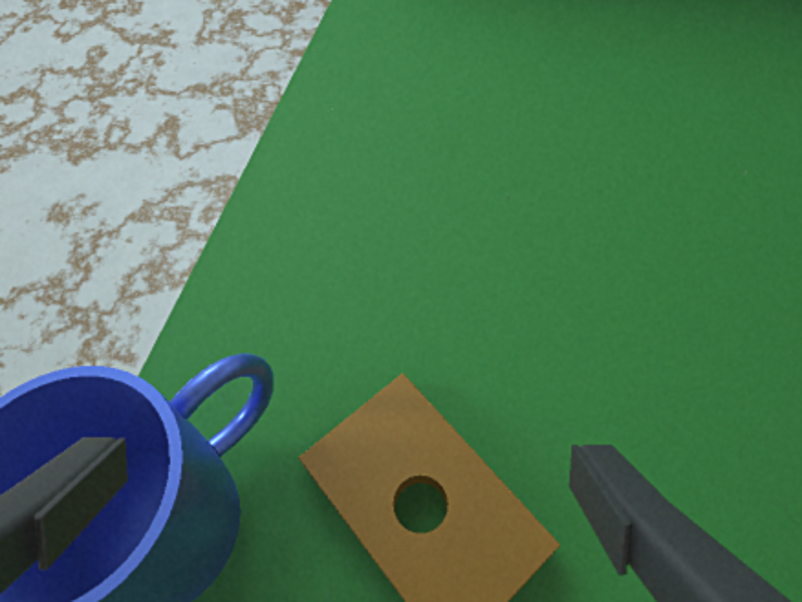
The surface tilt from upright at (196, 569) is 3 deg.
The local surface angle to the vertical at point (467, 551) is 90 deg.
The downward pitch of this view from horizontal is 61 deg.
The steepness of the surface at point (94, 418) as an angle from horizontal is 88 deg.
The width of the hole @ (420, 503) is 0.025 m.
